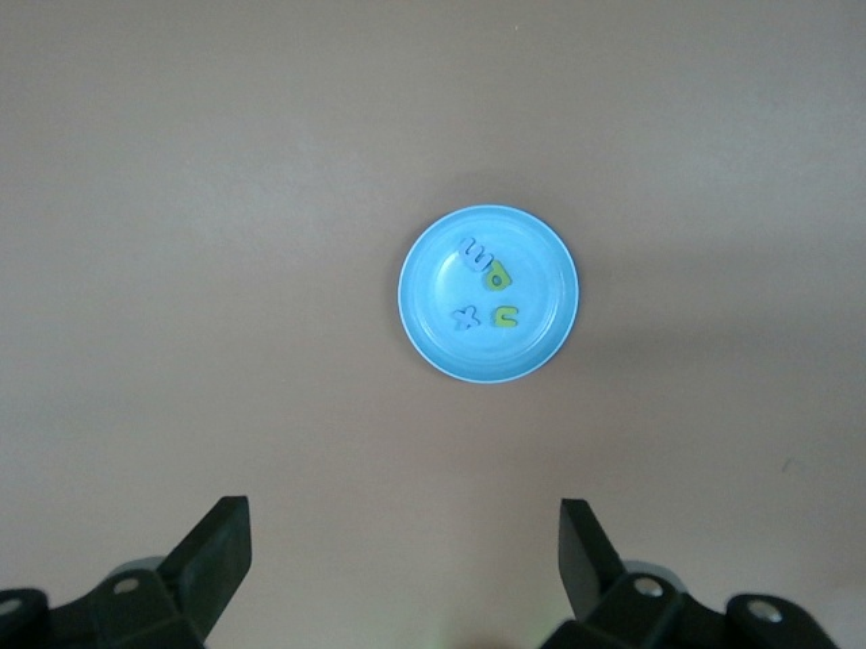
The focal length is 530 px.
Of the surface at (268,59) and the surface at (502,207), the surface at (268,59) is lower.
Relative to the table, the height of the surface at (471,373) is 18 millimetres.
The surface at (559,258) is 18 millimetres above the table.
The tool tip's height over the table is 457 millimetres.
